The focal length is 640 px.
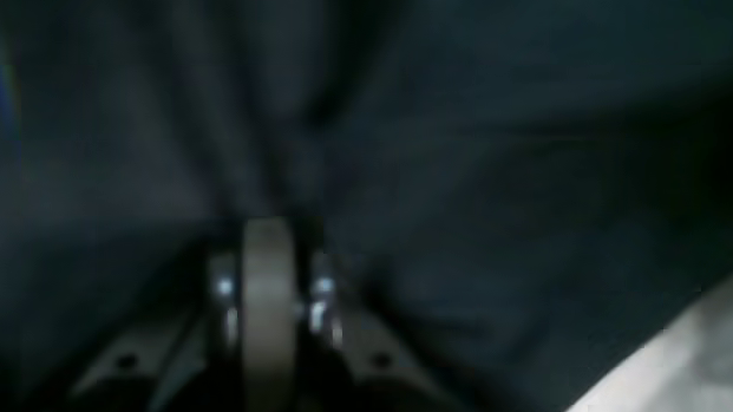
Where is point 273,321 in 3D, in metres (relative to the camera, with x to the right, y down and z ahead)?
(-0.014, 0.018, 0.096)

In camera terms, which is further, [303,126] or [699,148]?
[699,148]

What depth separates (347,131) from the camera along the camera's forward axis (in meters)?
0.142

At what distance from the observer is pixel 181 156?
0.406ft

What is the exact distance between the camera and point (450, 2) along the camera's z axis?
0.155 meters

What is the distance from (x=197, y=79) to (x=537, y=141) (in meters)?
0.086

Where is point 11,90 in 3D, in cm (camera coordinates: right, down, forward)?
(-6.3, -2.1, 10.8)

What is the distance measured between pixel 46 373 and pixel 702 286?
188 mm

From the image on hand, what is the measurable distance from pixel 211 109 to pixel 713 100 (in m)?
0.148

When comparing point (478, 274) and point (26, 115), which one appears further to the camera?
point (478, 274)

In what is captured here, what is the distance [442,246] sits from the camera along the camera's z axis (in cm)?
15.8

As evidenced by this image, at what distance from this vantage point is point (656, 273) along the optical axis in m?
0.199

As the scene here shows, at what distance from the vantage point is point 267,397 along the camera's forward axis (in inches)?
3.75

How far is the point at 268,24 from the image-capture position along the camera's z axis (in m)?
0.133

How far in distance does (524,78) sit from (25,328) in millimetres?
124

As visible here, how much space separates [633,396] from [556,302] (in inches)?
2.32

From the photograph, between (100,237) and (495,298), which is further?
(495,298)

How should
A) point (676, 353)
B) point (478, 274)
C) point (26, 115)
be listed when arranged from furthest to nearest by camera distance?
point (676, 353) > point (478, 274) > point (26, 115)

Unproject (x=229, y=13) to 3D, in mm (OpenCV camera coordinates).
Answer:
(-28, -38, 129)

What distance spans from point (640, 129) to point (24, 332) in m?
0.164

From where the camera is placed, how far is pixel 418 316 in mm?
154

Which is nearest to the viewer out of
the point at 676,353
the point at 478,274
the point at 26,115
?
the point at 26,115

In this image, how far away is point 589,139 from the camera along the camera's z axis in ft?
0.594
